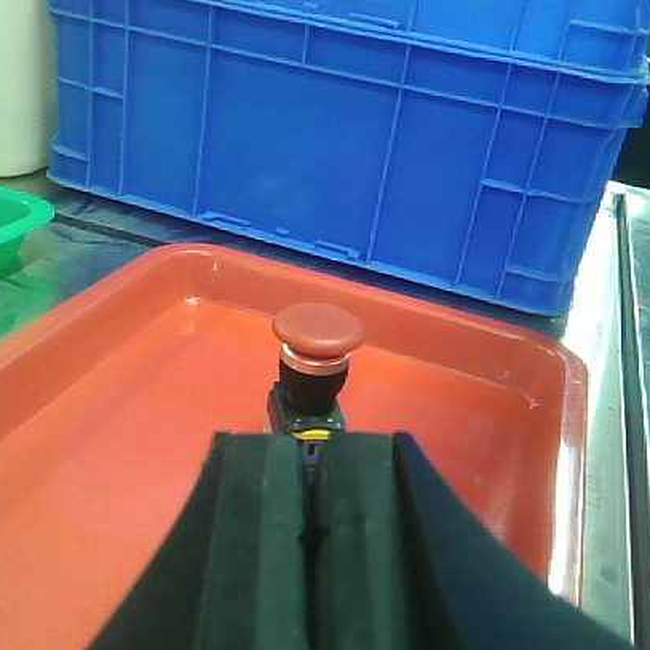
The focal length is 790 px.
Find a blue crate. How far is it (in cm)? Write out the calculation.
Pixel: (451, 170)
Edges: (59, 97), (600, 194)
Span in pixels = √((600 − 59)² + (194 − 97)²) = 550 px
Real span ≈ 39.6 cm
Distance = focal length × real span ÷ span in pixels = 790 × 39.6 ÷ 550 = 56.9 cm
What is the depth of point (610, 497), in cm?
36.6
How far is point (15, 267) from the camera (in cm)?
50.2
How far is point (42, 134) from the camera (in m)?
0.64
